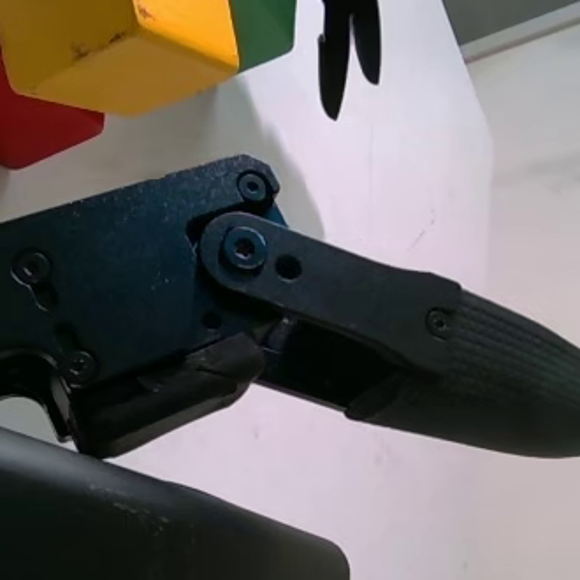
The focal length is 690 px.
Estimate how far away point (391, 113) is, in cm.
57.2
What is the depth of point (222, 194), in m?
0.09
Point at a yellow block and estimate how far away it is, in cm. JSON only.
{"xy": [123, 34], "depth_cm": 17.3}
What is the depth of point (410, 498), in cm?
48.9
